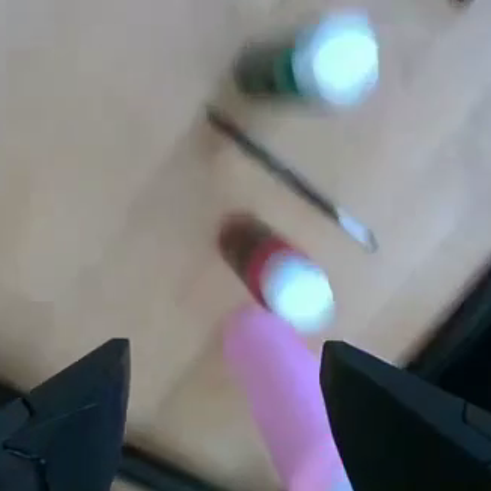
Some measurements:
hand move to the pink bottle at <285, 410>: Right by 4.1 centimetres, then down by 8.7 centimetres, then forward by 10.3 centimetres
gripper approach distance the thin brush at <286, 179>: 20.7 centimetres
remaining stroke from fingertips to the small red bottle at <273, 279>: 11.4 centimetres
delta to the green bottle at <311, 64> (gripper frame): Right by 4.0 centimetres, then up by 6.8 centimetres, then forward by 10.5 centimetres
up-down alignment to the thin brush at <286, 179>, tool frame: Up by 0.8 centimetres
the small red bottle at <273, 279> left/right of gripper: Right
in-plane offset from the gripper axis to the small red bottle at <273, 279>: Right by 3.3 centimetres, then down by 2.3 centimetres
